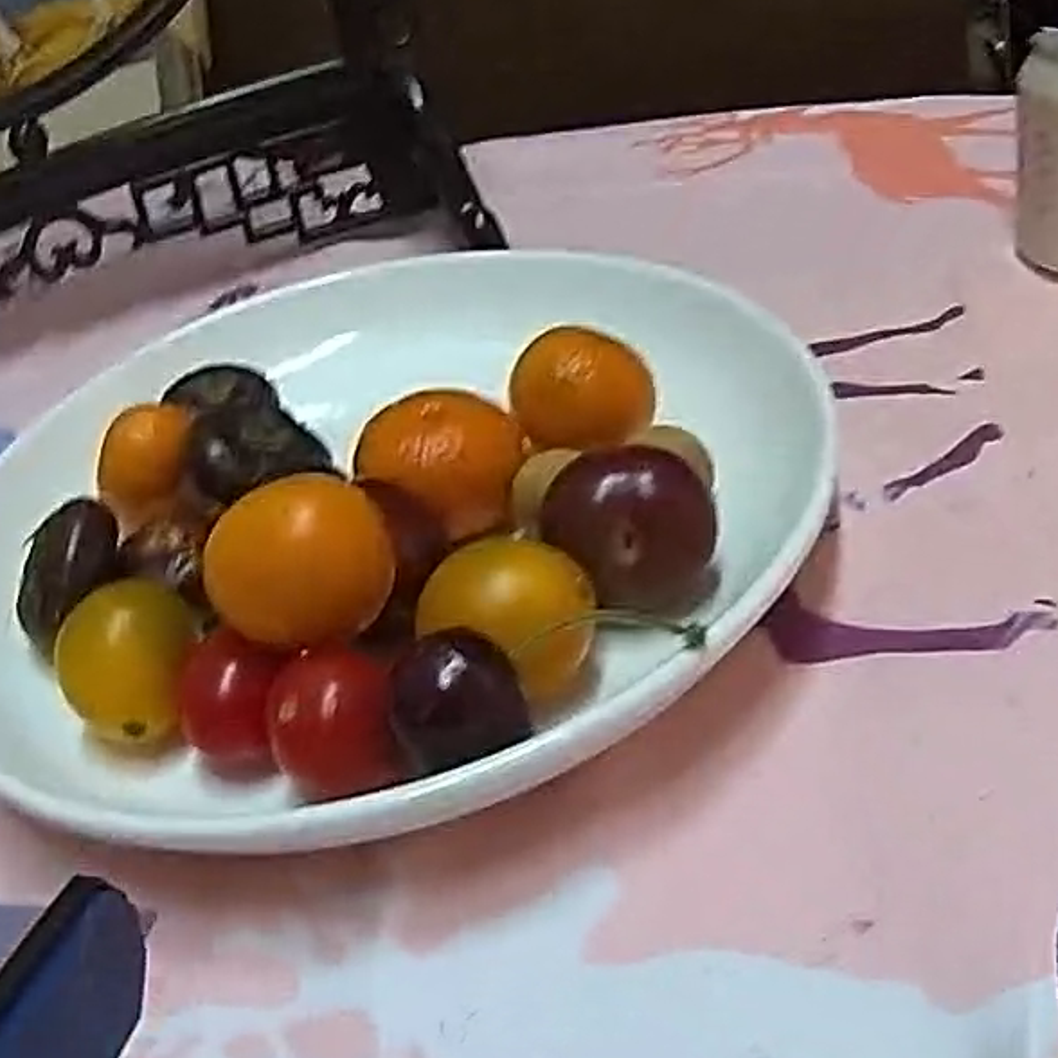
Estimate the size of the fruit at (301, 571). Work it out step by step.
Actual size: about 3.5 cm
Edge pixels: (277, 482), (322, 647)
Apparent size = sqrt((322 - 277)^2 + (647 - 482)^2) = 171 px
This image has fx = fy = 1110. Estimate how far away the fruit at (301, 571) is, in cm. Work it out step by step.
Distance from the camera = focal length * actual size / apparent size = 1110 * 3.5 / 171 = 22.7 cm
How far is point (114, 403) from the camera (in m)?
0.349
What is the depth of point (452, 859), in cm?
22.0
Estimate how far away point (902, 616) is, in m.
0.255
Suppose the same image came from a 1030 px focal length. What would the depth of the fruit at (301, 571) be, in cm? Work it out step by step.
Distance from the camera = focal length * actual size / apparent size = 1030 * 3.5 / 171 = 21.1 cm
